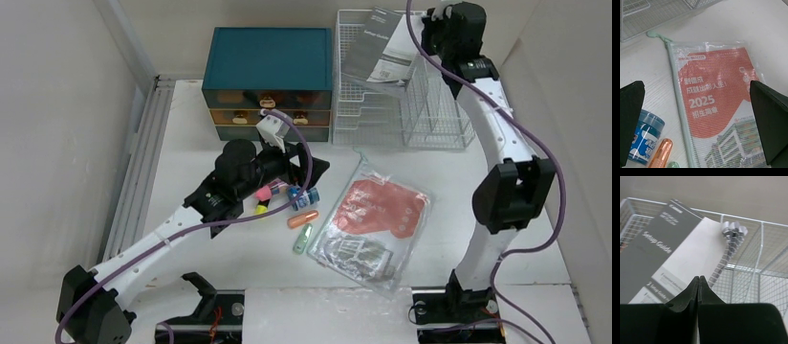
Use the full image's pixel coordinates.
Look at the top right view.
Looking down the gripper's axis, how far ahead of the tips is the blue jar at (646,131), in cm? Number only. 2.2
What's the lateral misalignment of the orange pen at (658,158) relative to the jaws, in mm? left by 71
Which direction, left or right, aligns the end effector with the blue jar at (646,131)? left
